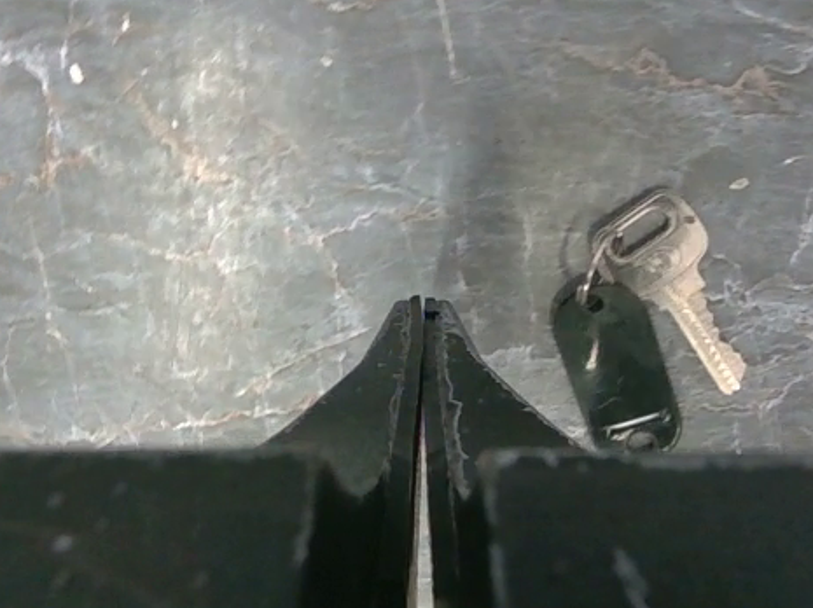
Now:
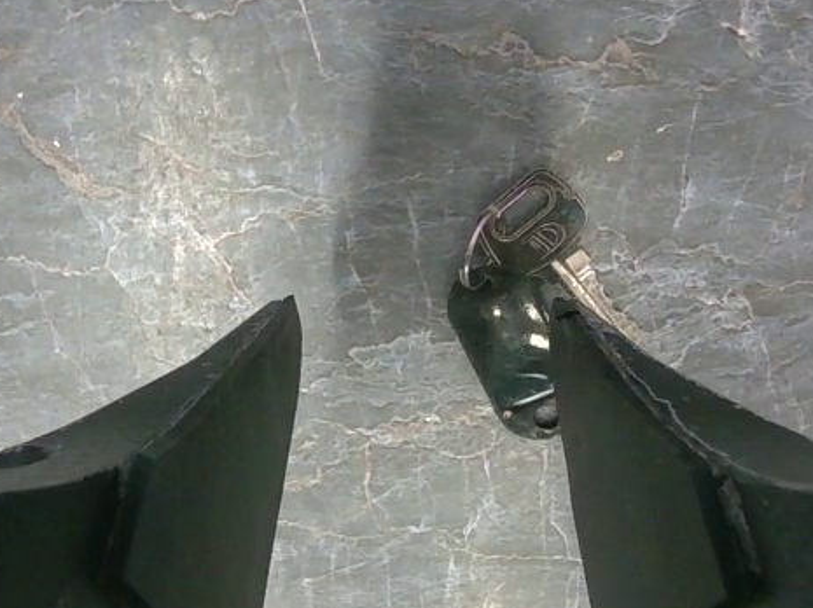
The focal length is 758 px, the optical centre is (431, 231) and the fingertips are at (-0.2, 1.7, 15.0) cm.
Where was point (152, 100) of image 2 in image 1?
[277, 88]
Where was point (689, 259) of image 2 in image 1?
[802, 295]
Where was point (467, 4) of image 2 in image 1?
[608, 18]
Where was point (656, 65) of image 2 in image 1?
[792, 95]
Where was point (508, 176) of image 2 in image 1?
[629, 196]
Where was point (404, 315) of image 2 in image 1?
[507, 327]
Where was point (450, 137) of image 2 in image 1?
[575, 150]
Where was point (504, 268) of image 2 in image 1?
[615, 288]
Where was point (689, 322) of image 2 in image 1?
[795, 359]
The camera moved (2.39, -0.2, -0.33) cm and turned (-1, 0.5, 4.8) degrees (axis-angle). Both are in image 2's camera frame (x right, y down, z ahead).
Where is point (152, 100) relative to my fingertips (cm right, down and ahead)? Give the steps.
Same point in image 1: (277, 88)
Lens distortion: small
With the camera's turn undone = (277, 88) rotated by (1, -0.5, -4.8) degrees = (258, 88)
Disparity in x = 258 - 152 = 106 px
Pixels from centre = 258 - 431 = -173 px
Depth = (focal length * move right - pixels from centre * move ahead) / disparity = (758 * 2.39 - (-173) * (-0.33)) / 106 = (1811.62 - 57.09) / 106 = 1754.53 / 106 = 16.6 cm
Right of the camera = (x - centre x) * depth / focal length = (152 - 431) * 16.6 / 758 = -6.1 cm
Down from the camera = (y - centre y) * depth / focal length = (100 - 231) * 16.6 / 758 = -2.9 cm
Offset = (right, down, depth) - fingertips = (-6.1, -2.9, 16.6) - (-0.2, 1.7, 15.0) = (-5.9, -4.6, 1.6) cm
Is that point where the fingertips would close? no
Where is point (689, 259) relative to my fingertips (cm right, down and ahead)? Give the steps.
Same point in image 1: (802, 295)
Lens distortion: small
With the camera's turn undone = (802, 295) rotated by (1, -0.5, -4.8) degrees = (797, 251)
Disparity in x = 797 - 689 = 108 px
Pixels from centre = 797 - 431 = 366 px
Depth = (focal length * move right - pixels from centre * move ahead) / disparity = (758 * 2.39 - 366 * (-0.33)) / 108 = (1811.62 - (-120.78)) / 108 = 1932.4 / 108 = 17.9 cm
Right of the camera = (x - centre x) * depth / focal length = (689 - 431) * 17.9 / 758 = 6.1 cm
Down from the camera = (y - centre y) * depth / focal length = (259 - 231) * 17.9 / 758 = 0.7 cm
Offset = (right, down, depth) - fingertips = (6.1, 0.7, 17.9) - (-0.2, 1.7, 15.0) = (6.3, -1.0, 2.9) cm
Is that point where the fingertips would close? no
